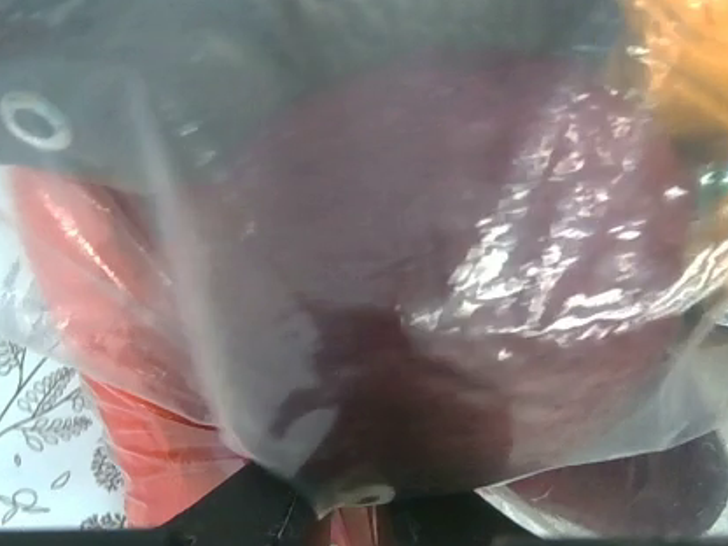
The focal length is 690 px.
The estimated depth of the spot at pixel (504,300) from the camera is 0.088 m.
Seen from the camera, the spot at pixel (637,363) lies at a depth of 0.097 m.
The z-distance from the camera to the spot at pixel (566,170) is 0.088 m.
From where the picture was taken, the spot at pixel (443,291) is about 0.087 m away.
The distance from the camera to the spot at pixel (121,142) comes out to 0.097 m.
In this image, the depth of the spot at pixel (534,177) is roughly 0.087 m.
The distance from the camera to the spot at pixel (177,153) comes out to 0.095 m.
